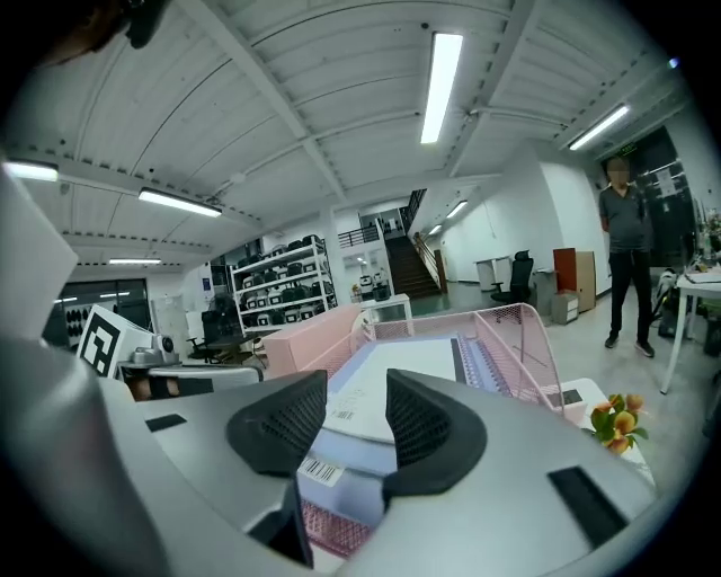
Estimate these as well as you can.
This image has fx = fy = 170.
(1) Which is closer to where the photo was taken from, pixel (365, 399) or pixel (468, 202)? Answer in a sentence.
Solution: Pixel (365, 399) is nearer the lens.
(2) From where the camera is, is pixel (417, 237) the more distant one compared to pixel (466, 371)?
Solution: Yep
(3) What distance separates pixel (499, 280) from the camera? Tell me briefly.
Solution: Somewhere near 9.9 ft.
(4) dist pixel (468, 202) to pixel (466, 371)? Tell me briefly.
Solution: About 16.5 ft, straight-line.
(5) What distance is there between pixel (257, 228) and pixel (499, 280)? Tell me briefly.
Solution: About 17.5 ft apart.
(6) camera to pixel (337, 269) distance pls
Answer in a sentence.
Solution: Its depth is about 10.1 ft.
